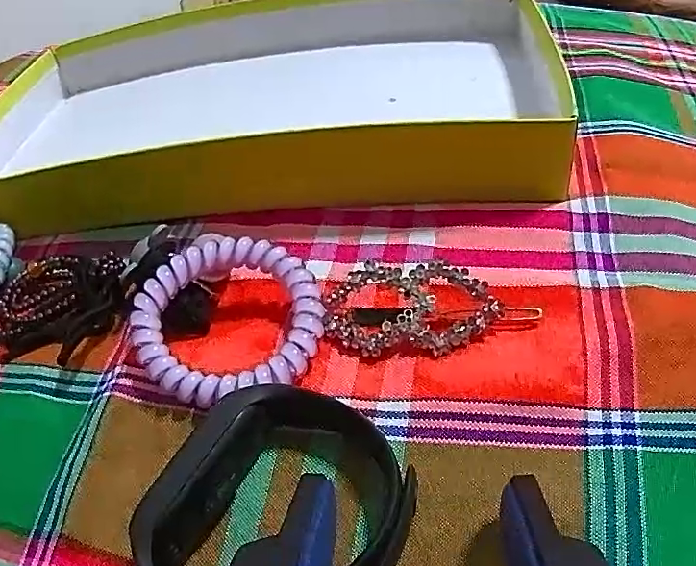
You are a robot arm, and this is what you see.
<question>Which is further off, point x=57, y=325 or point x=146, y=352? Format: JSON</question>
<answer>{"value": "point x=57, y=325"}</answer>
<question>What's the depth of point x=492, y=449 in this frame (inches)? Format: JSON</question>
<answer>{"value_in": 5.3}</answer>
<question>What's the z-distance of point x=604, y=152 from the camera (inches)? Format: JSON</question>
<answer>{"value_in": 8.2}</answer>
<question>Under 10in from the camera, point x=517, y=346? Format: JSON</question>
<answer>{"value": true}</answer>
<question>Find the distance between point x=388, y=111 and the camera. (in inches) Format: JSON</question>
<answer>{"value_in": 9.6}</answer>
